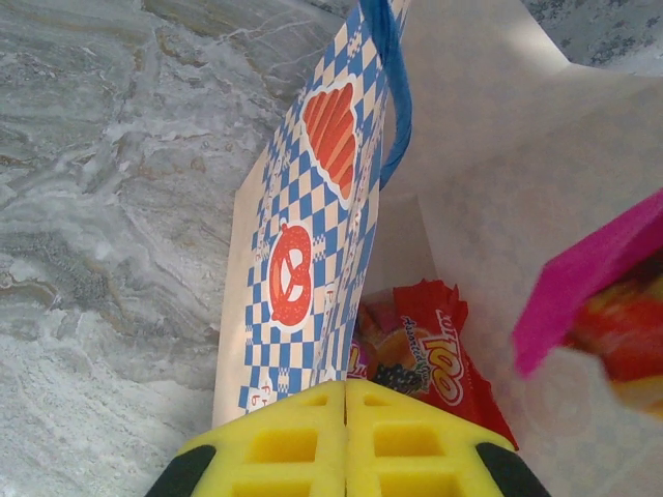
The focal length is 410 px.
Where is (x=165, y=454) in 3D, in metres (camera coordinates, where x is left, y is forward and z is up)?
(0.129, 0.304, -0.155)

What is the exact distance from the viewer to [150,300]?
32.7 cm

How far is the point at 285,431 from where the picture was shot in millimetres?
70

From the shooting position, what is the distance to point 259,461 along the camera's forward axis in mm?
66

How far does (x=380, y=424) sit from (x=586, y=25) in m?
0.578

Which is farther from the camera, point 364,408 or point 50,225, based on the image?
point 50,225

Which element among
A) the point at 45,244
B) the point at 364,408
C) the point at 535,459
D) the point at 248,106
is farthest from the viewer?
the point at 248,106

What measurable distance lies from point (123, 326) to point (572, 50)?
1.947 ft

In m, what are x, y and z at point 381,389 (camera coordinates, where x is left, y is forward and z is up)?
(-0.009, 0.082, -0.029)

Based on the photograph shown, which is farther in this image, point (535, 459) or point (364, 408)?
point (535, 459)

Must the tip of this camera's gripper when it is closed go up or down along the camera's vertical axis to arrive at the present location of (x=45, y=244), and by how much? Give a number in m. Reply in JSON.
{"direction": "up", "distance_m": 0.038}

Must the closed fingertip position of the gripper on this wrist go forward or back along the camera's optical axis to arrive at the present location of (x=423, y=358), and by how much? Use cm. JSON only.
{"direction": "forward", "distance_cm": 18.8}

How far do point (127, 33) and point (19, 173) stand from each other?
164mm

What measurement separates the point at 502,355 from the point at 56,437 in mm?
322

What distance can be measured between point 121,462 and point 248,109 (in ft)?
1.055

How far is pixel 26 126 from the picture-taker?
0.324 meters

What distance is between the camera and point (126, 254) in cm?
32.9

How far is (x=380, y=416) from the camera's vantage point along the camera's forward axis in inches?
2.81

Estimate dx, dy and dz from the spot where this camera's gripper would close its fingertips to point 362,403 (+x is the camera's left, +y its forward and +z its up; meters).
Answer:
(-0.004, -0.016, 0.006)

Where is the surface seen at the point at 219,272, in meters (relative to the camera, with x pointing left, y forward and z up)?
(0.102, 0.353, -0.021)

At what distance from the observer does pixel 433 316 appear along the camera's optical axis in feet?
0.944

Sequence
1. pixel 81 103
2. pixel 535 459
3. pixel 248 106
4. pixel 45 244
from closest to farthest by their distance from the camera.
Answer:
pixel 535 459 → pixel 45 244 → pixel 81 103 → pixel 248 106

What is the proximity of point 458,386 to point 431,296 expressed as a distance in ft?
0.214

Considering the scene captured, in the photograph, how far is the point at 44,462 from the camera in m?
0.276

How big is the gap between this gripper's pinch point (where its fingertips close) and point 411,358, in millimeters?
199

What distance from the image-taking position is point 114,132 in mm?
349

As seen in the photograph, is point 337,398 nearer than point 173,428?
Yes
